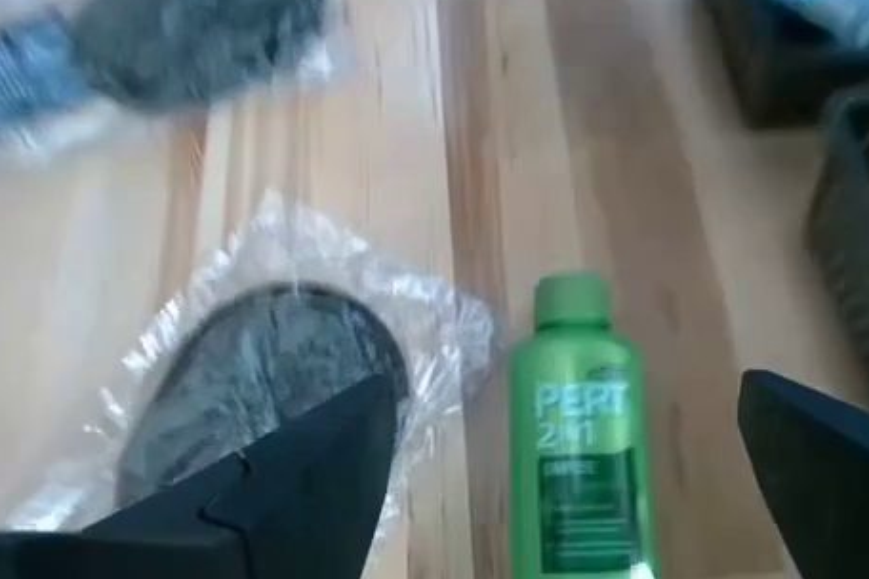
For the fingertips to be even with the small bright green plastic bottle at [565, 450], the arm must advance 4.2 cm.
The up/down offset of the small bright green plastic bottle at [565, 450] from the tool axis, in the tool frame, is 4.1 cm down.
